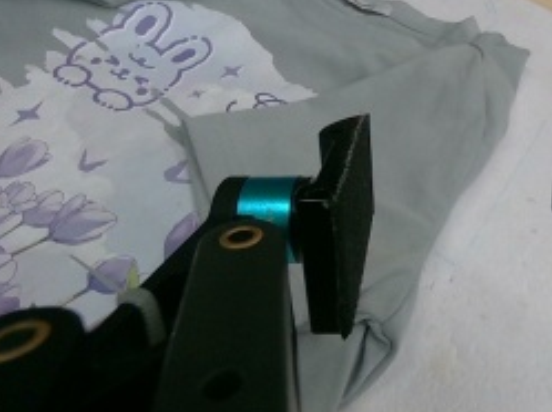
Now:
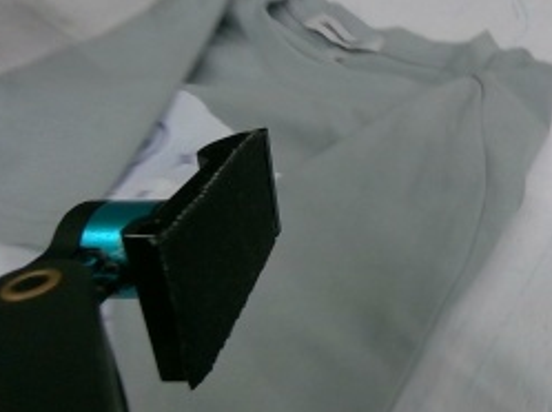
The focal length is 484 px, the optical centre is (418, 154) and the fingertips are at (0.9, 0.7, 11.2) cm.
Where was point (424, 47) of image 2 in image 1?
[421, 20]
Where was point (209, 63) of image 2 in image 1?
out of view
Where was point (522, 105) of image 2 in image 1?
[501, 72]
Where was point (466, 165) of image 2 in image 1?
[472, 102]
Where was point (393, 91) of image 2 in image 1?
[407, 47]
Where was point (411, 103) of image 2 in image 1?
[426, 56]
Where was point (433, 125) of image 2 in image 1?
[448, 72]
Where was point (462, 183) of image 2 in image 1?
[469, 114]
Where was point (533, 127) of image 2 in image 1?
[508, 88]
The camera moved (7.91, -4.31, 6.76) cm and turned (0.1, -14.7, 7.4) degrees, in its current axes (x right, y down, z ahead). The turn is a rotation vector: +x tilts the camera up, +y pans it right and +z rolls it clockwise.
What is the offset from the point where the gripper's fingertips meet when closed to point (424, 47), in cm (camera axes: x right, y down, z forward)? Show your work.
In image 1: (421, 20)
Lens distortion: small
Corrected for the turn = (421, 20) rotated by (-0.1, 14.7, -7.4) degrees = (530, 9)
Shift in x = 530 - 424 = 106 px
Pixels from centre = 530 - 418 = 112 px
Depth = (focal length * move right - pixels from centre * move ahead) / shift = (484 * 7.91 - 112 * 6.76) / 106 = (3828.44 - 757.12) / 106 = 3071.32 / 106 = 29.0 cm
Right of the camera = (x - centre x) * depth / focal length = (424 - 418) * 29.0 / 484 = 0.4 cm
Down from the camera = (y - centre y) * depth / focal length = (47 - 154) * 29.0 / 484 = -6.4 cm
From the fingertips = (right, down, depth) - fingertips = (0.4, -6.4, 29.0) - (0.9, 0.7, 11.2) = (-0.5, -7.1, 17.8) cm
If I closed now, would that point be between the fingertips? no
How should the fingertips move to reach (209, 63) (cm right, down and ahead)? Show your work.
In image 1: out of view, so can't triangulate
Depth by eye ~ 29.1 cm
Right of the camera = (x - centre x) * depth / focal length = (209 - 418) * 29.1 / 484 = -12.6 cm
Down from the camera = (y - centre y) * depth / focal length = (63 - 154) * 29.1 / 484 = -5.5 cm
From the fingertips = (right, down, depth) - fingertips = (-12.6, -5.5, 29.1) - (0.9, 0.7, 11.2) = (-13.5, -6.2, 17.9) cm
If I closed now, would that point be between the fingertips? no
